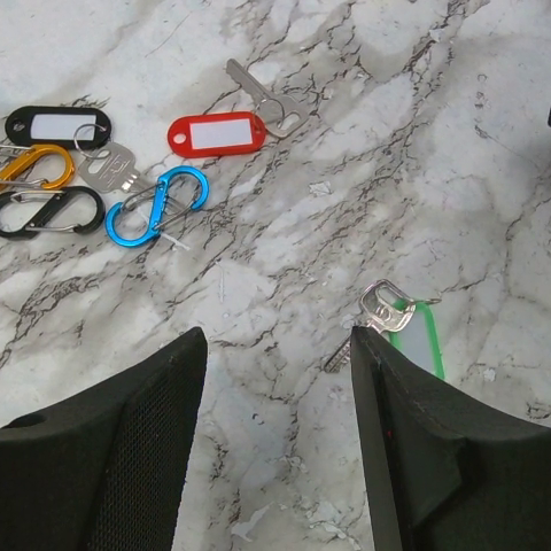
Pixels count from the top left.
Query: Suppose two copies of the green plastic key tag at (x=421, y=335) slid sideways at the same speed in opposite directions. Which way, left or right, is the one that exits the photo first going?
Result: right
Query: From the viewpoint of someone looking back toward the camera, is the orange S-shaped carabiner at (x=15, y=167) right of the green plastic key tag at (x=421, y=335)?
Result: yes
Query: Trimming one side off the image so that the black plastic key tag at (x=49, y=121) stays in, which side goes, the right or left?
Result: right
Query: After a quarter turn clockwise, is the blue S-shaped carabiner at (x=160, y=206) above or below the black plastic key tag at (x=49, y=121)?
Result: below
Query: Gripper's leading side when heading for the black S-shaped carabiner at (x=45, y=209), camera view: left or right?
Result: left
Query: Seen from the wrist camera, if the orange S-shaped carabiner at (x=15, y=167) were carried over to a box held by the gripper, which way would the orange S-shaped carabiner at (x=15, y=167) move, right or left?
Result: right
